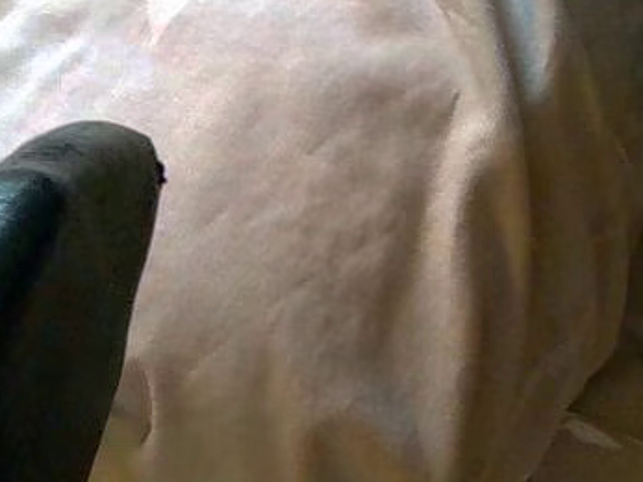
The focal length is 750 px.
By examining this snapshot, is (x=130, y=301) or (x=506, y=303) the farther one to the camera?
(x=506, y=303)

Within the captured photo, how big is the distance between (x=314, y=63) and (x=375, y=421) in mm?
91

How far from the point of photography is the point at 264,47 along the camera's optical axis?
197 mm

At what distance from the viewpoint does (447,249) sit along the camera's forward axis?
17.4 cm

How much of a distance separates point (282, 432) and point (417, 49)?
100mm

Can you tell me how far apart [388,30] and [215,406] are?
0.339 ft

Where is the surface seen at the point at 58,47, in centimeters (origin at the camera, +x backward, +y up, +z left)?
(-22.0, 5.5, 7.5)

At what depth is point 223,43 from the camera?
0.20 metres

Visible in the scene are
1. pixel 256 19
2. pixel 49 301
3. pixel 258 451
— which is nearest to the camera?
pixel 49 301

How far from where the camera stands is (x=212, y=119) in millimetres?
190

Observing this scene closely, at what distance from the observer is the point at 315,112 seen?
0.608 feet

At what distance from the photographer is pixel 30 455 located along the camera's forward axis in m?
0.07

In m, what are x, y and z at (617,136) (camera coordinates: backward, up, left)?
(-0.205, 0.030, -0.085)

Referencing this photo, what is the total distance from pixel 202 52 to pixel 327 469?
11.2cm

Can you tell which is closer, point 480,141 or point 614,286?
point 480,141

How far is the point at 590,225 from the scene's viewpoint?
19.9 cm

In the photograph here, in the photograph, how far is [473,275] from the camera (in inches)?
6.81

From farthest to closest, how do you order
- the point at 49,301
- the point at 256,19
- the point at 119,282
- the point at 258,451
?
the point at 256,19 → the point at 258,451 → the point at 119,282 → the point at 49,301

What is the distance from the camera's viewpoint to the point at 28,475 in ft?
0.22

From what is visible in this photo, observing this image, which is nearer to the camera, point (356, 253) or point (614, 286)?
point (356, 253)

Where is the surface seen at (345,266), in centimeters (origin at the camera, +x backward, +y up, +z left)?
(-17.3, -0.6, -0.6)

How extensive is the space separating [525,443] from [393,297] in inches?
2.51
